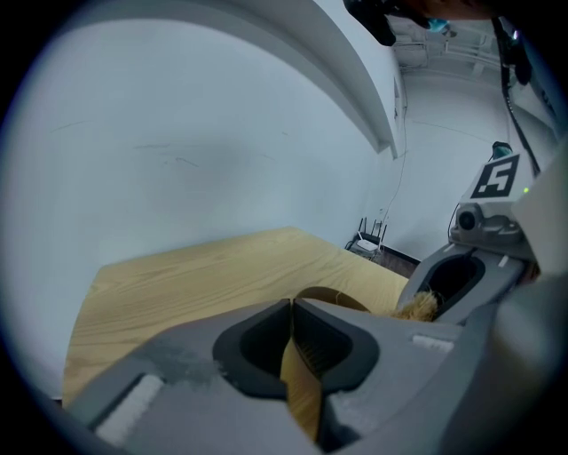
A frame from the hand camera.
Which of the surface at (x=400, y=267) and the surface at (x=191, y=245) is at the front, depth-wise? The surface at (x=191, y=245) is closest.
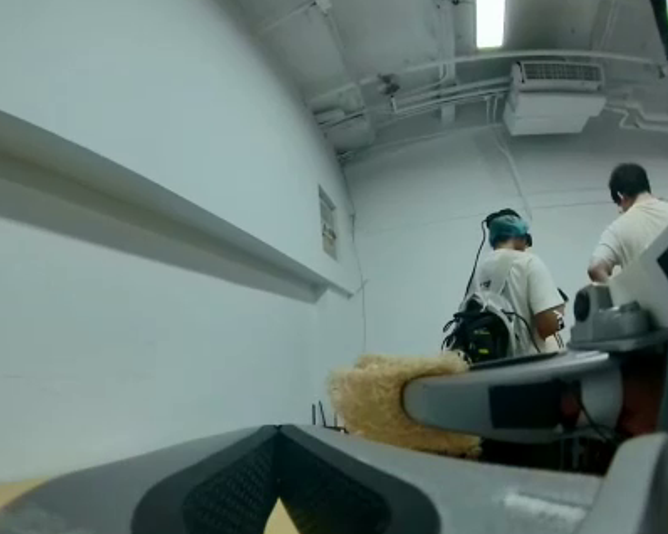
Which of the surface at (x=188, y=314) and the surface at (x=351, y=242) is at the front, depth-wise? The surface at (x=188, y=314) is closest.
